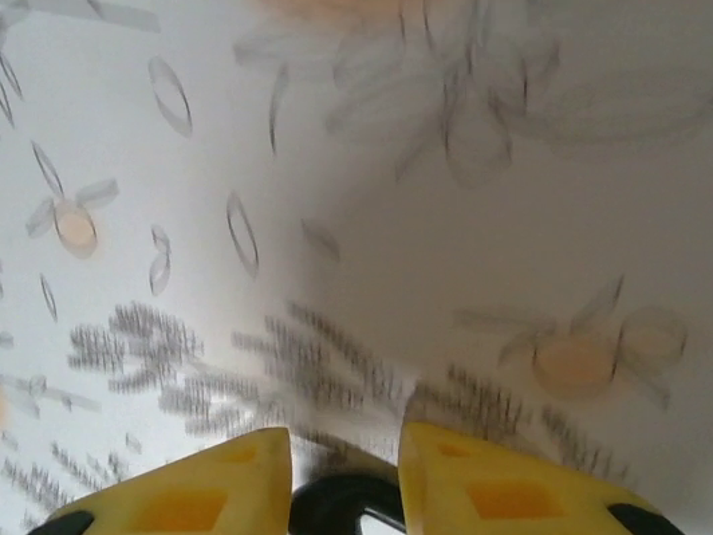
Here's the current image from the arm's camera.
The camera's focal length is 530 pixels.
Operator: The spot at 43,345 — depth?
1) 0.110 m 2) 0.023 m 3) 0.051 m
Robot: 1
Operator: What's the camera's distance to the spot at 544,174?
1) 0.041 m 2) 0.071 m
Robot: 2
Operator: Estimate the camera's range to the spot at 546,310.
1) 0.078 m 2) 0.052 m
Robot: 1
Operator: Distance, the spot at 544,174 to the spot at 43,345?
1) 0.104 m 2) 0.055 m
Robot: 1
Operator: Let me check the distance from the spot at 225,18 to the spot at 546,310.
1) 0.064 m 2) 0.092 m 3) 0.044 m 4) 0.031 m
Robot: 1
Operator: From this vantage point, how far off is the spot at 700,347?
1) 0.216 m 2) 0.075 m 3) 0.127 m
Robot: 2
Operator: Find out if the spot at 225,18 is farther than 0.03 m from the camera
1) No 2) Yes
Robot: 2
